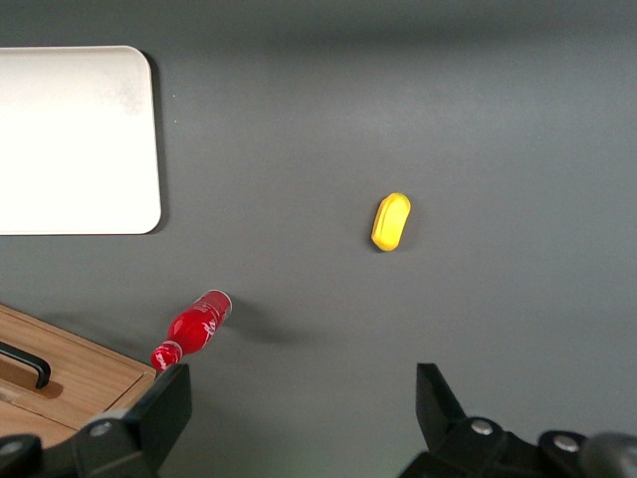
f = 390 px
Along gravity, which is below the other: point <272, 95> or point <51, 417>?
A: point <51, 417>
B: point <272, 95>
B
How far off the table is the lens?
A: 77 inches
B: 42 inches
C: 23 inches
C
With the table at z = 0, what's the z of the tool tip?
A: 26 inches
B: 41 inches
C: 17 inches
C
